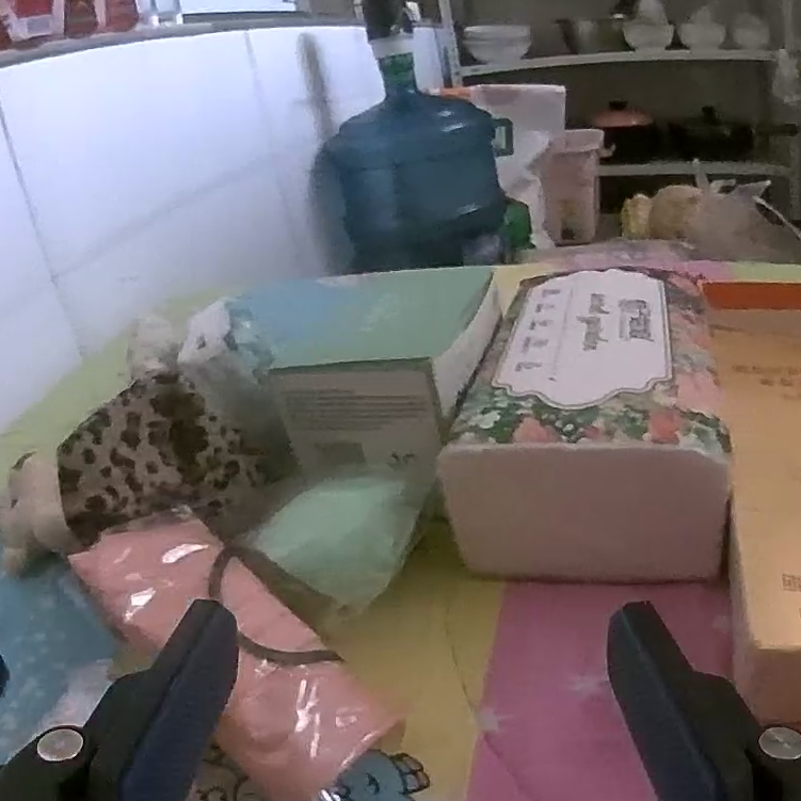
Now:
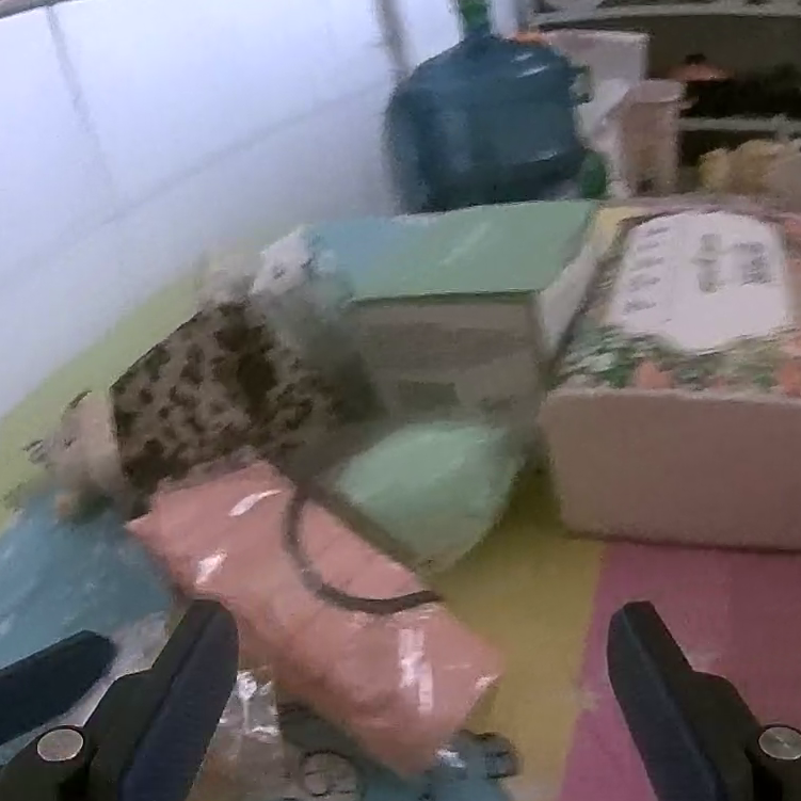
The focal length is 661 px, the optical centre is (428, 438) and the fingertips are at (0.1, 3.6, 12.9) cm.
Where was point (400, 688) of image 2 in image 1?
[294, 732]
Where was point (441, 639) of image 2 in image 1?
[331, 693]
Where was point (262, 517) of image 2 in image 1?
[192, 569]
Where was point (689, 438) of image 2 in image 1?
[571, 485]
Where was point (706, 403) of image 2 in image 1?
[583, 453]
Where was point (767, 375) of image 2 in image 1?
[639, 425]
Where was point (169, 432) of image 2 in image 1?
[110, 490]
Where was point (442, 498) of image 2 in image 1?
[352, 550]
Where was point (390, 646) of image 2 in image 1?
[290, 694]
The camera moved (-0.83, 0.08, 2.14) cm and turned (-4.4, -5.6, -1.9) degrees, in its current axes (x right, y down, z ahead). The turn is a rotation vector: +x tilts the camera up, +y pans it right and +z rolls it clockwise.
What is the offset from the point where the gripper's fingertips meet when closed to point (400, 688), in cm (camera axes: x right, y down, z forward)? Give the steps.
In image 1: (294, 732)
Lens distortion: too large to triangulate
Depth ≈ 13.3 cm
Right of the camera ≈ -0.6 cm
Down from the camera ≈ 5.3 cm
From the fingertips = (right, down, depth) − fingertips = (-0.6, 5.3, 13.3) − (0.1, 3.6, 12.9) = (-0.7, 1.7, 0.4) cm
Would closing now pinch that exact spot? maybe
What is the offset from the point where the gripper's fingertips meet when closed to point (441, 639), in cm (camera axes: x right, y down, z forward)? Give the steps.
In image 1: (331, 693)
Lens distortion: too large to triangulate
Depth ≈ 14.2 cm
Right of the camera ≈ 0.3 cm
Down from the camera ≈ 4.5 cm
From the fingertips = (right, down, depth) − fingertips = (0.3, 4.5, 14.2) − (0.1, 3.6, 12.9) = (0.2, 0.9, 1.3) cm
Would closing now pinch that exact spot? maybe
